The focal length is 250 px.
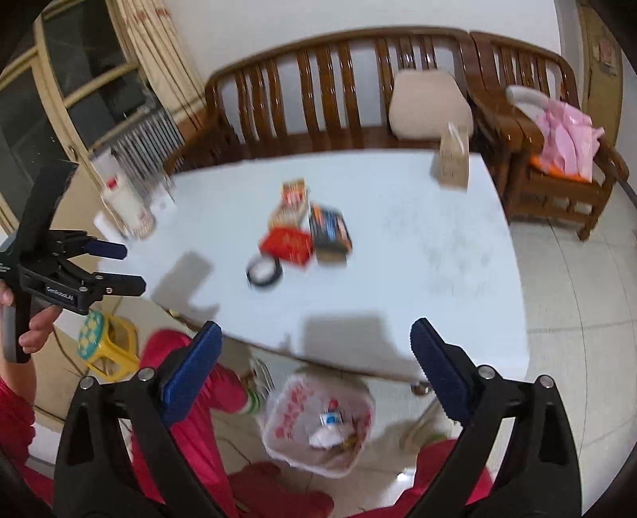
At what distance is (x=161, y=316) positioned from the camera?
1068mm

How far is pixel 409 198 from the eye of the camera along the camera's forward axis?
0.409 meters

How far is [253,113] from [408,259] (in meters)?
1.500

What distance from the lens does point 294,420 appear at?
1.796 ft

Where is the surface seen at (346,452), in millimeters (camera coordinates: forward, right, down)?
(485, 71, 511)

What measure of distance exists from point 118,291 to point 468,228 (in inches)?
17.48

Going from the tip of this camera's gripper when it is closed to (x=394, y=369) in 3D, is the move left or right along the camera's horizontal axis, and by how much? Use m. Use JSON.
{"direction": "right", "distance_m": 0.083}

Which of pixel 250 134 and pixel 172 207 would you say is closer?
pixel 172 207

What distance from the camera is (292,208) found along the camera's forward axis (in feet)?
1.440

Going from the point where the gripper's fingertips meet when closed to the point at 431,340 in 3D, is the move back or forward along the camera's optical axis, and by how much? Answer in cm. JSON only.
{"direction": "back", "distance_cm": 3.8}

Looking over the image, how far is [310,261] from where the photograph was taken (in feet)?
1.218

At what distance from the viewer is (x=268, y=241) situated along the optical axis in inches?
15.36

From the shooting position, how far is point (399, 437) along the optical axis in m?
0.544

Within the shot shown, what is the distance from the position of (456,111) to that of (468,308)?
1030mm

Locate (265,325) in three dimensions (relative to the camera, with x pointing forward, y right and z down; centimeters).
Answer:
(32.1, -7.3, 9.5)

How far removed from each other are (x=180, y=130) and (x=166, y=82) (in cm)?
36.8

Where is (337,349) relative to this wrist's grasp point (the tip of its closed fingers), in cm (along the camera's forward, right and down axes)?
(14.6, 2.0, 7.4)

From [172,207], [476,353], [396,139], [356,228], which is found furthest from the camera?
[396,139]

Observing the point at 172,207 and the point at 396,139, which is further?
the point at 396,139

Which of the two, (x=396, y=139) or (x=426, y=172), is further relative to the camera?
(x=396, y=139)

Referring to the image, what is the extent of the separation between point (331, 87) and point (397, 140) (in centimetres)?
50.4

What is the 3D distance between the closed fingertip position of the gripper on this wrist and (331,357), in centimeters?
16.5

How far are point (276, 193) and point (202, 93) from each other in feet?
4.747

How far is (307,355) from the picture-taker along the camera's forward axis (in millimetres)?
281

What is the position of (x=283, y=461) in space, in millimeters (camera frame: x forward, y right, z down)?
(564, -112, 649)

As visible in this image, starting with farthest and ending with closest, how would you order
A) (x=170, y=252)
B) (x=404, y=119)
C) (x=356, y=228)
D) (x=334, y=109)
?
(x=334, y=109) → (x=404, y=119) → (x=170, y=252) → (x=356, y=228)

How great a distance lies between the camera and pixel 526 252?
2.617 ft
